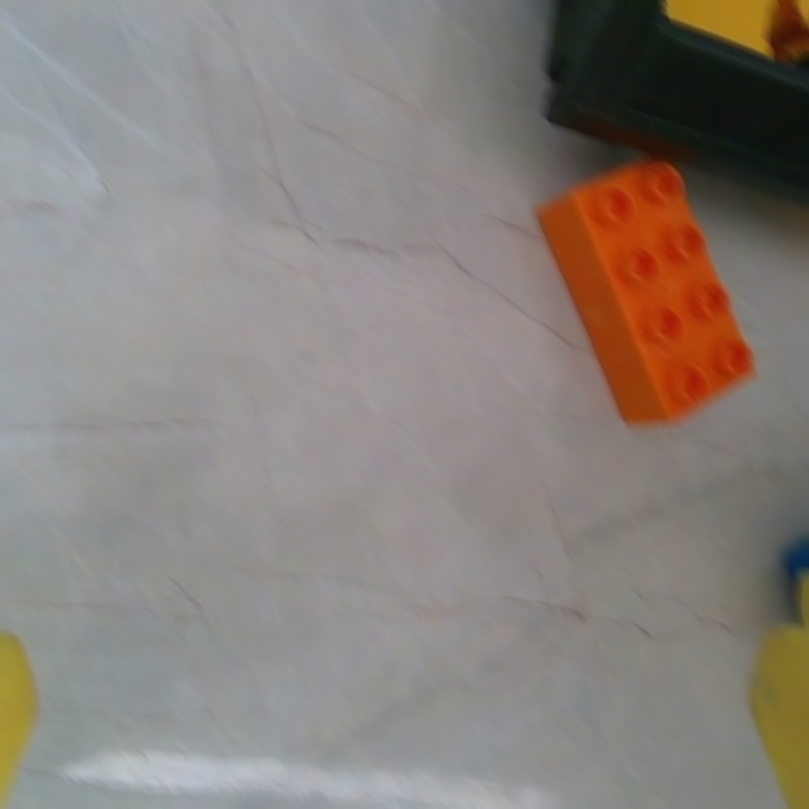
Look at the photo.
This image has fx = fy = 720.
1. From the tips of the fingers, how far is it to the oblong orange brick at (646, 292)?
5.0 in
